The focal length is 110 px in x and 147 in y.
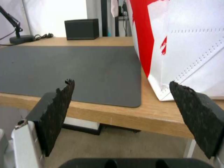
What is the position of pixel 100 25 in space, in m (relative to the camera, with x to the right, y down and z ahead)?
(-0.118, -0.401, 1.035)

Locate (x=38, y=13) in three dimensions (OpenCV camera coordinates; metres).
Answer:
(-0.603, -0.425, 0.909)

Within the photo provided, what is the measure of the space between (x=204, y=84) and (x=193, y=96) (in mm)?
128

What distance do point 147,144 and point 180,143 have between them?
1.115ft

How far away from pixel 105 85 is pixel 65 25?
64.9 centimetres

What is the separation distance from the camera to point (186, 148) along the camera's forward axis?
0.94 meters

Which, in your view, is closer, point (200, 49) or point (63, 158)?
point (200, 49)

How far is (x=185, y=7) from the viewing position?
16.4 cm

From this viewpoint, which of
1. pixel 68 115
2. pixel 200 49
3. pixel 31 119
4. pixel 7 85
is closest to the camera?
pixel 31 119

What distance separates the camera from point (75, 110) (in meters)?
0.20

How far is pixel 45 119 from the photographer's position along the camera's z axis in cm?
7.9

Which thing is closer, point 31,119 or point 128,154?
point 31,119

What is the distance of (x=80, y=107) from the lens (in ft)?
0.66

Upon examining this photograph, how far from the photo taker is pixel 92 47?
0.54m

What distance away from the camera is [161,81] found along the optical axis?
20.0 cm

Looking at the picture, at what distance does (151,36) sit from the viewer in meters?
0.19

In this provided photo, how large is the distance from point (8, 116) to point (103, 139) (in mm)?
928
